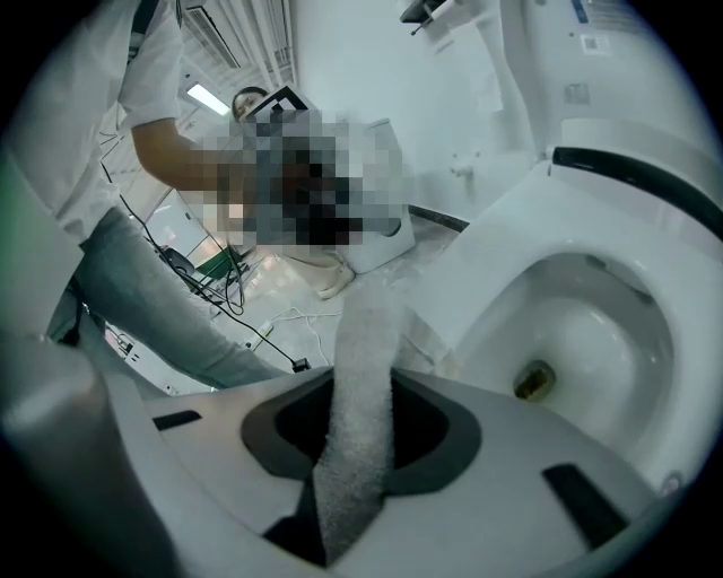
**Question:** How big is the depth gap between the surface at [225, 327] and the surface at [469, 393]?
**Answer:** Approx. 1254 millimeters.

**Question:** What's the length of the vector from the surface at [299, 299] to the cloth at [363, 384]?
**Answer:** Approx. 1121 millimeters.

**Question:** So how far away from us is the surface at [389, 301] in this picture?
**Answer:** Approx. 107 millimeters.

**Question:** How far away from the viewer does the cloth at [363, 384] sit?
**Answer:** Approx. 77 millimeters.

**Question:** Could you tell me how far apart the surface at [389, 301] and the surface at [421, 138] really are?
**Answer:** Approx. 1108 millimeters.

**Question:** At what distance from the camera does the surface at [357, 416] appear?
**Answer:** Approx. 69 millimeters.

**Question:** If you measured from the camera, would the surface at [421, 138] or the surface at [299, 299] be closer?
**Answer:** The surface at [421, 138].

**Question:** What depth would a depth sensor at the camera report for the surface at [314, 327]?
**Answer:** Approx. 860 millimeters.

